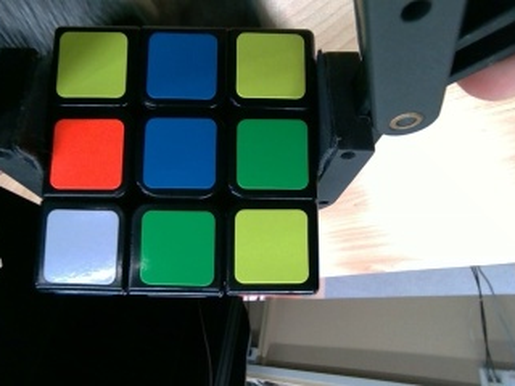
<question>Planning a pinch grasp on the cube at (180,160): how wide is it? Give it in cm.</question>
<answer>6.5cm</answer>
